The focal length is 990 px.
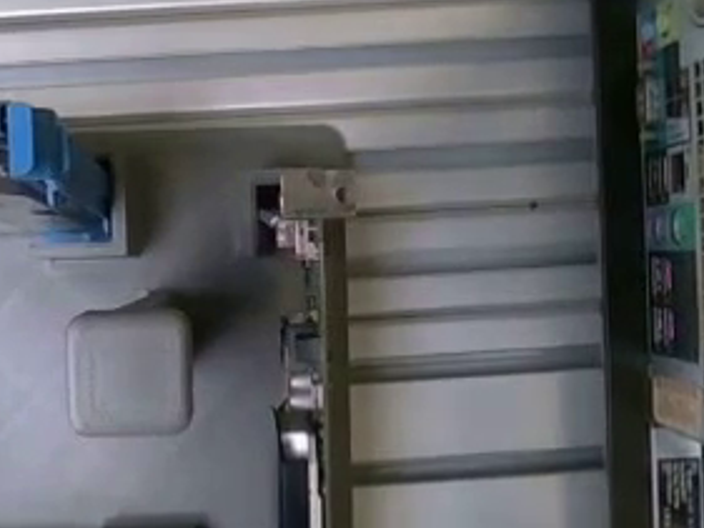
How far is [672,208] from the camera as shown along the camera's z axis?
34.7cm

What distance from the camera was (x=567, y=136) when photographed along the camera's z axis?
1.265ft

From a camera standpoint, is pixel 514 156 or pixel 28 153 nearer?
pixel 28 153

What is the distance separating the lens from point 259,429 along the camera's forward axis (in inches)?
14.44

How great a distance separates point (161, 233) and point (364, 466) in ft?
0.38

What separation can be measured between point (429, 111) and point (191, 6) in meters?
0.10

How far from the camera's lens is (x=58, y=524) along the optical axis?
358 mm

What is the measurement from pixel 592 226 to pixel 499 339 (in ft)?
0.18

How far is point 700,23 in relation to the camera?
12.66 inches

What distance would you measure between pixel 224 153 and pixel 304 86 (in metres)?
0.04

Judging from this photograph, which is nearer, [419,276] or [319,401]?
[319,401]

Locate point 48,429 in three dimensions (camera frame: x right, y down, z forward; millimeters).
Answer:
(-112, 61, 357)

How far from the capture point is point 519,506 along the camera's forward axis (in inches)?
15.18

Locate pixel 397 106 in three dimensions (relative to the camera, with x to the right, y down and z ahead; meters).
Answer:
(0.016, -0.059, 0.379)

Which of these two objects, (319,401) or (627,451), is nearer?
(319,401)

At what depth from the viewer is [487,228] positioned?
1.256 feet

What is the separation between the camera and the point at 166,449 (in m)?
0.36

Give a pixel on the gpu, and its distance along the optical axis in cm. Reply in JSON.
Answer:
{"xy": [299, 421], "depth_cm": 30.2}
